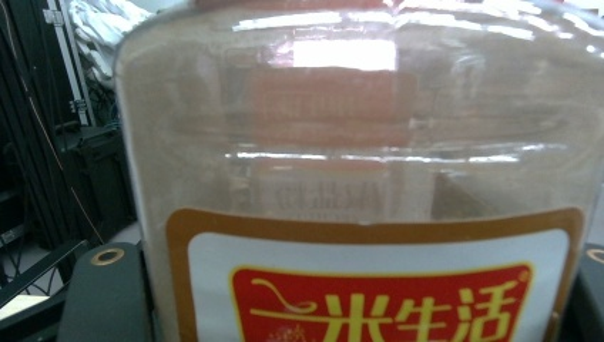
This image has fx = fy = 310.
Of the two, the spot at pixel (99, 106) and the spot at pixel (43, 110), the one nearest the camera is the spot at pixel (43, 110).
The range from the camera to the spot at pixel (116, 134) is one hundred seventy-one centimetres.
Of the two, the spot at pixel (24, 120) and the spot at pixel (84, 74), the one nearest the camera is the spot at pixel (24, 120).
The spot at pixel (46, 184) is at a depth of one hundred four centimetres.
